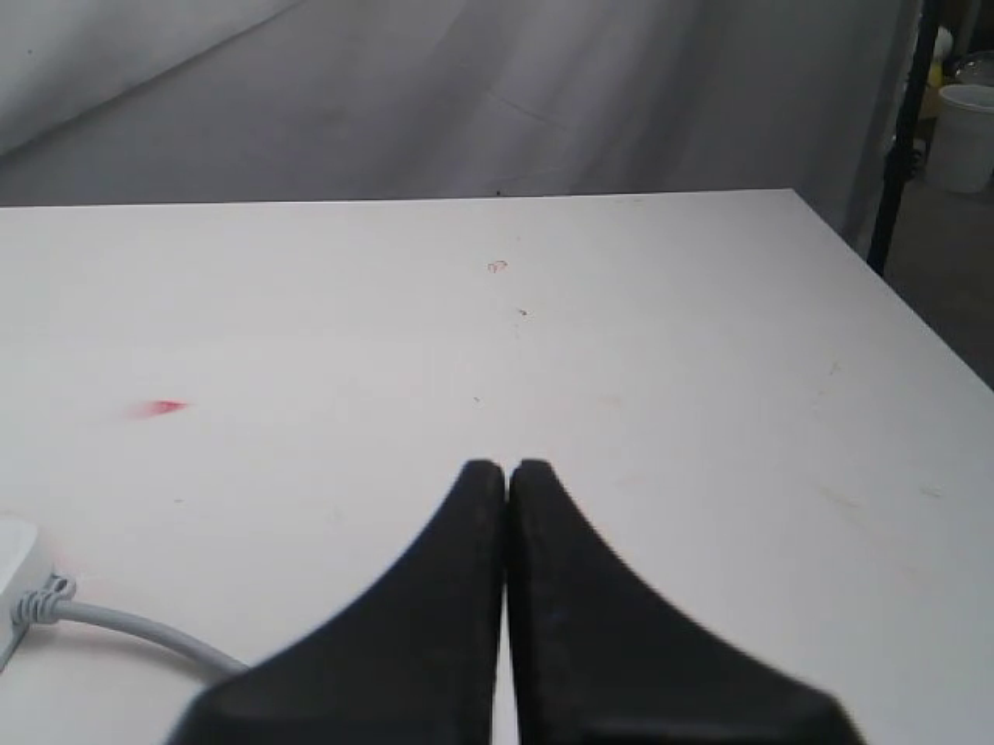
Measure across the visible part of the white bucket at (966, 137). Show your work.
Actual span ≈ 37.5 cm
Edge pixels: (959, 84), (959, 193)
Apparent span = 193 − 84 = 109 px
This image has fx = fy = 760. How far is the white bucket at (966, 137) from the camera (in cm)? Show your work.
Depth = focal length × actual span ÷ apparent span = 760 × 37.5 ÷ 109 = 261.5 cm
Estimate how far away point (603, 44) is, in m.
0.900
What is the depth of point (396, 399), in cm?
43.4
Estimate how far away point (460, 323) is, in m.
0.503
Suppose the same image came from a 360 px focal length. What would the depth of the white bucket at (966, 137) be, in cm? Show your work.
Depth = focal length × actual span ÷ apparent span = 360 × 37.5 ÷ 109 = 123.9 cm
